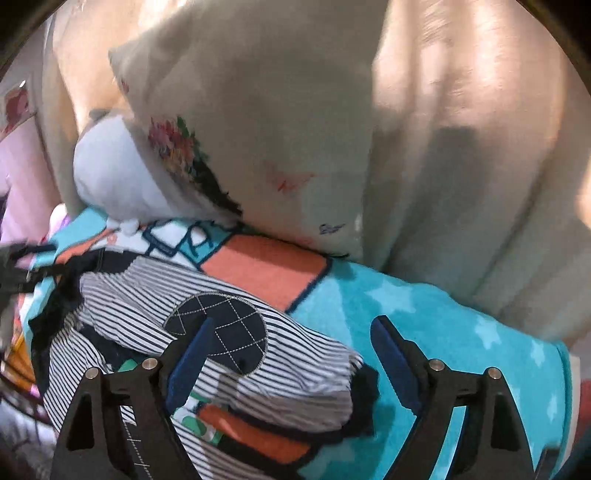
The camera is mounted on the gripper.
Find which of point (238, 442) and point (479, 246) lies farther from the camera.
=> point (479, 246)
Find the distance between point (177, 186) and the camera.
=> 301 mm
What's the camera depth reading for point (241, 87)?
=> 119 mm
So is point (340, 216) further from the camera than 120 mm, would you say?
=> yes
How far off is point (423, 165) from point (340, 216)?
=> 101 mm
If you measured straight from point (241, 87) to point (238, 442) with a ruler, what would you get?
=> 275 mm
